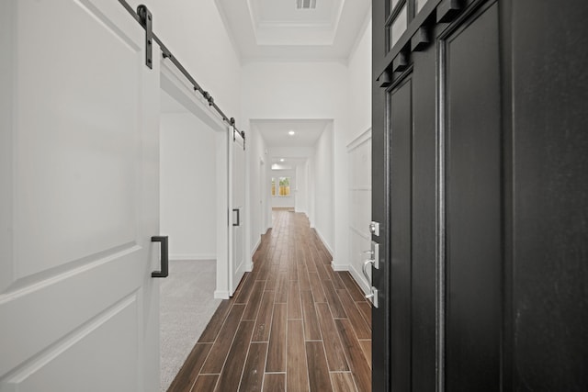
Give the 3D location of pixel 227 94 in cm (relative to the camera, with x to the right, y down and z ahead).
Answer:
(-79, -122, 335)

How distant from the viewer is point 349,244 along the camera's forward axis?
14.4 feet

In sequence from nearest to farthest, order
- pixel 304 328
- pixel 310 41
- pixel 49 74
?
pixel 49 74, pixel 304 328, pixel 310 41

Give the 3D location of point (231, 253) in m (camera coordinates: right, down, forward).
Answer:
(-0.74, 0.69, 3.33)

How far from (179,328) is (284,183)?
1561cm

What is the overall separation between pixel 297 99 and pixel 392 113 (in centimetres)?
356

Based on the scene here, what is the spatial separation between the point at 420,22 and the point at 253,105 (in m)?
3.84

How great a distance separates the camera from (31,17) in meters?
0.74

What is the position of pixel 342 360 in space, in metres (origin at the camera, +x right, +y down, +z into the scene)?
(0.36, 1.22, 2.08)

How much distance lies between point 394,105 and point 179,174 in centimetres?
491

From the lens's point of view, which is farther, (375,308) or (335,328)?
(335,328)

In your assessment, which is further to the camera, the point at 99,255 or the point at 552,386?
the point at 99,255

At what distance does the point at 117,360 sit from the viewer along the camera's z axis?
1.08m

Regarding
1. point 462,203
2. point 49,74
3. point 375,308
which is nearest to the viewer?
point 462,203

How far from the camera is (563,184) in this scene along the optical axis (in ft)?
1.34

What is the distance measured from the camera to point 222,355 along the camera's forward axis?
213 centimetres

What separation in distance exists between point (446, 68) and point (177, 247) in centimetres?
532

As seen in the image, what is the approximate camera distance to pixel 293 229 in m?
9.11

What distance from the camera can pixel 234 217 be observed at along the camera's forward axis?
3.38 metres

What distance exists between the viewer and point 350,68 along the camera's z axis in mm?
4191

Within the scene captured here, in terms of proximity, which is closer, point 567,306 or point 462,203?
point 567,306

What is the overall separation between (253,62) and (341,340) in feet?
13.0

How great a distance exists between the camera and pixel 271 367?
199 centimetres
